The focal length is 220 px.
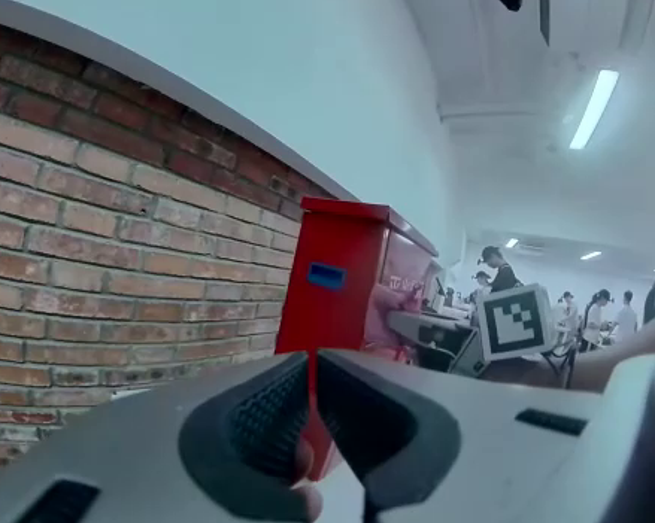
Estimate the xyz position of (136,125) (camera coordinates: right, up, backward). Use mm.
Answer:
(-397, 278, -328)

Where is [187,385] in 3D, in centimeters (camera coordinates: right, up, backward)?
(-5.2, -4.8, -7.1)

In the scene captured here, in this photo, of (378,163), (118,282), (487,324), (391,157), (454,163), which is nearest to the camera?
(487,324)

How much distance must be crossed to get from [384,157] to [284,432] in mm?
1081

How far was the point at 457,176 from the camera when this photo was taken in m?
3.144

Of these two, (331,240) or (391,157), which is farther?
(391,157)

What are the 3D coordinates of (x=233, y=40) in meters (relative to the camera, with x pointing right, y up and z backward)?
(-0.190, 0.459, -0.320)

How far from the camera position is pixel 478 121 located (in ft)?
5.994

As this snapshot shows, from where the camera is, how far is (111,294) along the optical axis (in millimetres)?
362

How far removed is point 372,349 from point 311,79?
0.689m

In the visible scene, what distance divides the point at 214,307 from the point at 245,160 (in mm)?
424

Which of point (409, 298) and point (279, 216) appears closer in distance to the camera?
point (409, 298)

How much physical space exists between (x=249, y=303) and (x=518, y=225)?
4.169m

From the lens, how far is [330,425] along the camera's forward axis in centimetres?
10.0

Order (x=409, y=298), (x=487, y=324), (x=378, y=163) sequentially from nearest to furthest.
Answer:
(x=487, y=324)
(x=409, y=298)
(x=378, y=163)

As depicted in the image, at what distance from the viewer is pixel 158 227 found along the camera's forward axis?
425mm

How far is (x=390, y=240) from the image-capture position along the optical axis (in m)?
0.359

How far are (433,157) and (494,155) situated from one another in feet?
6.116

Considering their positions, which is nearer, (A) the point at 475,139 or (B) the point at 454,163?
(A) the point at 475,139

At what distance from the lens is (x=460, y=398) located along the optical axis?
0.210 feet

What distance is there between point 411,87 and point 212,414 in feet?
5.635

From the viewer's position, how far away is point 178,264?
1.573 feet

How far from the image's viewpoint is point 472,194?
10.797ft
